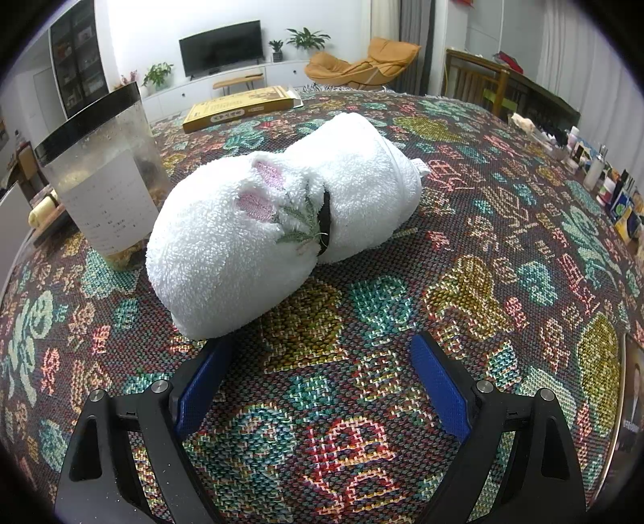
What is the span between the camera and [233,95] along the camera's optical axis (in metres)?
0.378

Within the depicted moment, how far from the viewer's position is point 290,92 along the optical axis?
362mm

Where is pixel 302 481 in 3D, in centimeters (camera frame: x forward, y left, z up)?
(7.8, 0.7, -9.4)

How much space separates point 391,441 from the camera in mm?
88

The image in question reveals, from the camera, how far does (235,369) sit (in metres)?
0.112

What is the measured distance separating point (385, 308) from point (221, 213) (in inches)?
3.74

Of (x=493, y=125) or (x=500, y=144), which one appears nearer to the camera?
(x=500, y=144)

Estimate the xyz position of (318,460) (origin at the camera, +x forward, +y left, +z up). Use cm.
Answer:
(8.5, 0.0, -8.5)

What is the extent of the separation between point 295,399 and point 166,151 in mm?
361

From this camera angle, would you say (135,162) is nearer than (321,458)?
No

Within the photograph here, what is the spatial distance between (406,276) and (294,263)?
7.6cm

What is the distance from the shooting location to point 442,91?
1.685 meters

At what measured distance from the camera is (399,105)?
1.210 feet

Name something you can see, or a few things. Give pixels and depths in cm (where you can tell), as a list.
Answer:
- white plush rabbit (282, 226): 8.9 cm
- clear jar (105, 177)
- patterned table (483, 258): 15.0 cm

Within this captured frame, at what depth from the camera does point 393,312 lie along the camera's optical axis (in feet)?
0.420

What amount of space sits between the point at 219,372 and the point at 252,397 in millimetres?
23

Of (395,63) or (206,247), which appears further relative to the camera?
(395,63)

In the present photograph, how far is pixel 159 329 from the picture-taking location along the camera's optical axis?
0.408 feet
